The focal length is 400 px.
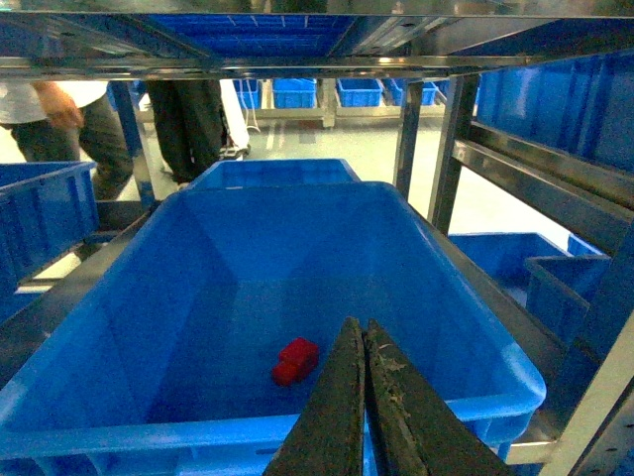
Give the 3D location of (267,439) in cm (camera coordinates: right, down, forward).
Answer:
(-2.8, 10.0, 20.7)

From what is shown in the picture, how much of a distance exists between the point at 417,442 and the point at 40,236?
3.107 feet

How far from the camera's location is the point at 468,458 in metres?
0.062

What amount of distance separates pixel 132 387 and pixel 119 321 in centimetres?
6.4

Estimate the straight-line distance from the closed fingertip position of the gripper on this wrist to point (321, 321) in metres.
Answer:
0.476

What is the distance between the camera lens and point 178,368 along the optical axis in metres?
0.479

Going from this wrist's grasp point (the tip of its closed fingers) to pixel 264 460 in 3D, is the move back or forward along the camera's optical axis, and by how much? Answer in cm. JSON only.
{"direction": "forward", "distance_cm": 11.5}

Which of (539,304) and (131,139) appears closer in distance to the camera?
(539,304)

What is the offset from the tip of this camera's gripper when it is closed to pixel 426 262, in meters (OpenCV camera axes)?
(0.099, -0.008, 0.314)

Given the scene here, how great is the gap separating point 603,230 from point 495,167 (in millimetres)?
309

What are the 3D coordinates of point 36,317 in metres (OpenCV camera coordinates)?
(-0.411, 0.100, 0.571)

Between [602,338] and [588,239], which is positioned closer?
[602,338]

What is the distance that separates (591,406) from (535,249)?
107.3cm

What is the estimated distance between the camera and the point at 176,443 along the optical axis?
206mm

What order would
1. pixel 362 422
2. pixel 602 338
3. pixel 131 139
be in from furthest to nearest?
pixel 131 139, pixel 602 338, pixel 362 422

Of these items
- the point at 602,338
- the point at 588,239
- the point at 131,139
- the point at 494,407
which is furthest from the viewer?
the point at 131,139

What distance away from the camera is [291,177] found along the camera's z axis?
3.411 ft

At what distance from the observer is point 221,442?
207 mm

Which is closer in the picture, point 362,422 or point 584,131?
point 362,422

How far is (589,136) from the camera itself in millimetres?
605

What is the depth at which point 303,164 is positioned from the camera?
1.038 m

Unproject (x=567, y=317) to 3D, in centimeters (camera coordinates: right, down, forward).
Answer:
(43.2, 12.3, 70.0)

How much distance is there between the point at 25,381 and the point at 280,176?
2.756 feet

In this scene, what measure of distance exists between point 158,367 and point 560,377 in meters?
0.420

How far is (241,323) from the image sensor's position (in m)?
0.569

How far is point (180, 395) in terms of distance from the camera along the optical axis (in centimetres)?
44.4

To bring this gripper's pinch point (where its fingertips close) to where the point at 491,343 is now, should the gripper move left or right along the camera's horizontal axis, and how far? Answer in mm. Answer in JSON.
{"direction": "right", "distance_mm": 110}
